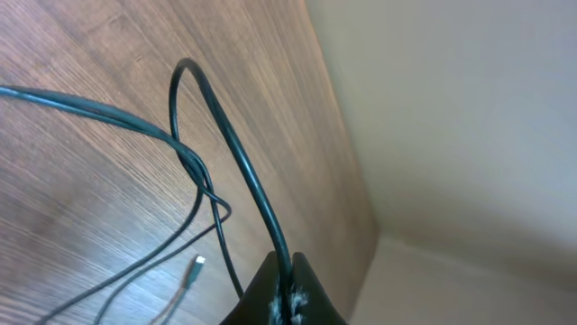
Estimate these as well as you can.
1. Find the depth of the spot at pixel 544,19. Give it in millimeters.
354 mm
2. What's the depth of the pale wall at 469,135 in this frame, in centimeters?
53.4 cm
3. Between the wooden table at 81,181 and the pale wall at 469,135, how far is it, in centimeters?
58.8 cm
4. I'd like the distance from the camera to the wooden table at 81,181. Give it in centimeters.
25.3 cm
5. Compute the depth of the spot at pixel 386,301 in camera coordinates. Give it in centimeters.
91.4 cm
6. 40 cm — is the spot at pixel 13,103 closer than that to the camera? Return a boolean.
true
